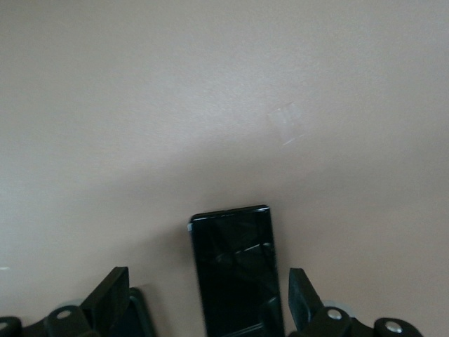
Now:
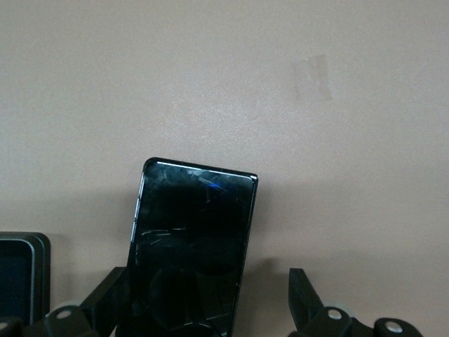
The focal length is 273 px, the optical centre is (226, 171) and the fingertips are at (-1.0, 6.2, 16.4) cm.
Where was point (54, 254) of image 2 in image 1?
[148, 299]
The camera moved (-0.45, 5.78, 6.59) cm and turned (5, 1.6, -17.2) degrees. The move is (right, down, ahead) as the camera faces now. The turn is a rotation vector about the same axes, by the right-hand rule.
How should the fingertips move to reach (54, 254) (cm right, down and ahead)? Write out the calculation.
Match in image 1: (148, 299)
Lens distortion: small
With the camera's turn undone = (148, 299) rotated by (-5, -1.6, 17.2) degrees = (96, 298)
Shift in y = 298 - 254 = 44 px
Pixels from centre = 298 - 171 = 127 px
Depth = (focal length · move down - pixels from centre · move ahead) / shift = (273 · 5.78 - 127 · 6.59) / 44 = (1577.94 - 836.93) / 44 = 741.01 / 44 = 16.8 cm
Right of the camera ≈ -10.7 cm
Down from the camera ≈ 5.2 cm
From the fingertips = (right, down, depth) - fingertips = (-10.7, 5.2, 16.8) - (-1.0, 6.2, 16.4) = (-9.7, -1.0, 0.4) cm
If I closed now, would that point be between the fingertips? no
